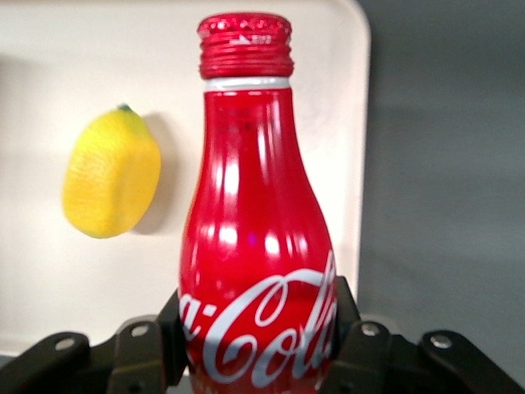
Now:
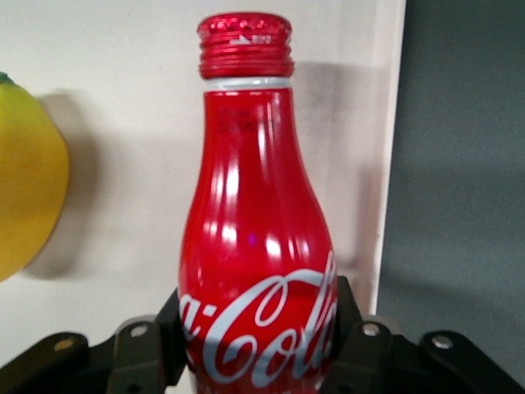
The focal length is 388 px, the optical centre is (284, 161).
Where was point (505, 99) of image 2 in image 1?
[438, 109]
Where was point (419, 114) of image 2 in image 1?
[382, 120]
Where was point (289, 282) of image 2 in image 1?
moved
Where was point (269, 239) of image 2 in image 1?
moved
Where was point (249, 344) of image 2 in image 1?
moved
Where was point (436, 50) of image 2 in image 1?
[392, 79]
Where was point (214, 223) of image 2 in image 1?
moved
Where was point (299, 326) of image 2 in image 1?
moved
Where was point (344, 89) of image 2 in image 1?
[334, 107]
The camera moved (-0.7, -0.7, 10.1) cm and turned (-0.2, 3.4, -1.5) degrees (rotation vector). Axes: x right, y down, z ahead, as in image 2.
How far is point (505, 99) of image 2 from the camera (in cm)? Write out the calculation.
Same point in image 1: (438, 109)
Lens distortion: small
Corrected for the turn = (438, 109) rotated by (0.2, -3.4, 1.5) degrees = (413, 112)
Parallax in x = 413 - 505 = -92 px
Pixels from centre = 413 - 284 = 129 px
Depth = (focal length × move right - pixels from centre × move ahead) / parallax = (388 × (-0.7) - 129 × 10.1) / (-92) = (-271.6 - 1302.9) / (-92) = -1574.5 / (-92) = 17.1 cm
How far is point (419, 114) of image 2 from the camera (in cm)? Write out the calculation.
Same point in image 1: (382, 120)
Lens distortion: small
Corrected for the turn = (382, 120) rotated by (0.2, -3.4, 1.5) degrees = (359, 121)
Parallax in x = 359 - 419 = -60 px
Pixels from centre = 359 - 284 = 75 px
Depth = (focal length × move right - pixels from centre × move ahead) / parallax = (388 × (-0.7) - 75 × 10.1) / (-60) = (-271.6 - 757.5) / (-60) = -1029.1 / (-60) = 17.2 cm
